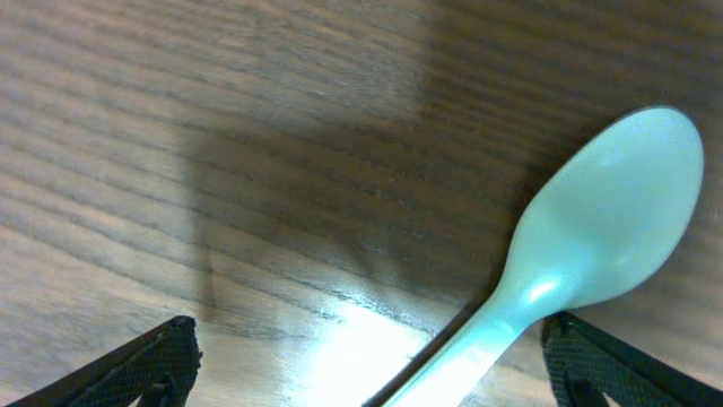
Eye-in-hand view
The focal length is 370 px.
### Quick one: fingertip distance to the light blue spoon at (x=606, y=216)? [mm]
about 65 millimetres

